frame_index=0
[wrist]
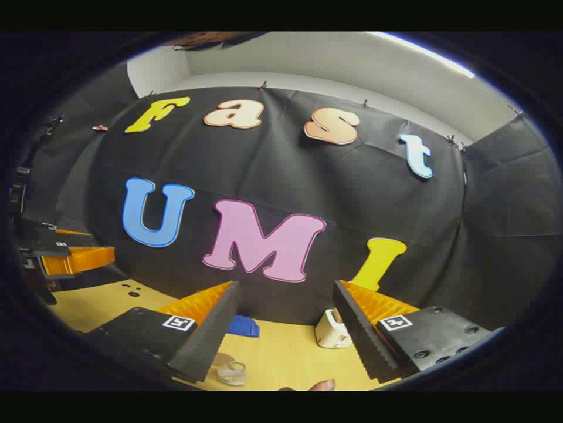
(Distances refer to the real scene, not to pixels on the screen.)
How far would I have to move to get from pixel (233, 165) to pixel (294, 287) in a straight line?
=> 0.552 m
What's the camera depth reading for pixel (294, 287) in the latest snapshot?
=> 0.612 m
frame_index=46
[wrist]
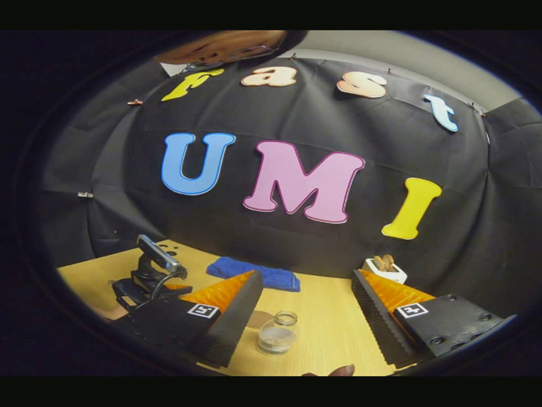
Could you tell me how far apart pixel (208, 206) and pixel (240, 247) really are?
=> 0.245 m
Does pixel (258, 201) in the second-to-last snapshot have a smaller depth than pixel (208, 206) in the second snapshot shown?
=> yep
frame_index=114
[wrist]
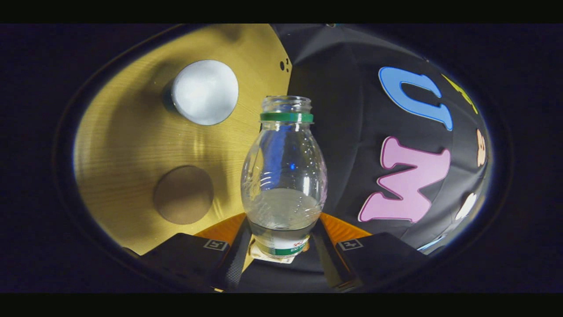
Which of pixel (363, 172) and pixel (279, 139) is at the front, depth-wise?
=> pixel (279, 139)
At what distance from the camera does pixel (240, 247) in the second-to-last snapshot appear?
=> 0.722 m
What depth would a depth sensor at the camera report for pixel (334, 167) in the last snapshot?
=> 0.418 m
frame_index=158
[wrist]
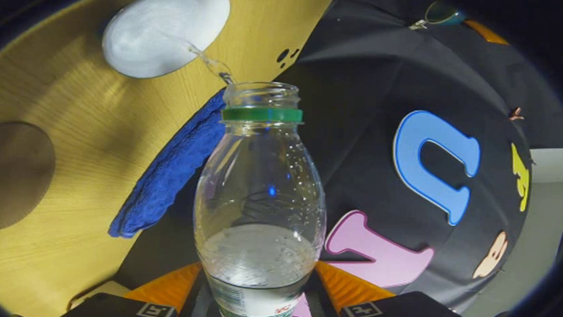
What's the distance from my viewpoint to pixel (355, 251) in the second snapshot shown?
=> 0.607 m
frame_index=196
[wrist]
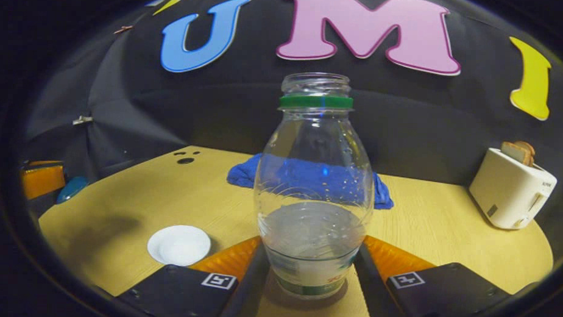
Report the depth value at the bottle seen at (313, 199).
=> 0.083 m
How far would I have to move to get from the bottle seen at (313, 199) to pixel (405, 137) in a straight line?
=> 0.408 m
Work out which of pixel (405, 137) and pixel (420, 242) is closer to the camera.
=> pixel (420, 242)
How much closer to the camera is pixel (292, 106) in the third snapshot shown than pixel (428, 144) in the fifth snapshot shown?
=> 0.268 m
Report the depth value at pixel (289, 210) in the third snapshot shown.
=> 0.094 m
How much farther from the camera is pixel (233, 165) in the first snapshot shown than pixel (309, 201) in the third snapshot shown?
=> 0.499 m
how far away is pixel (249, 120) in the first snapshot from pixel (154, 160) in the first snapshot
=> 0.441 m
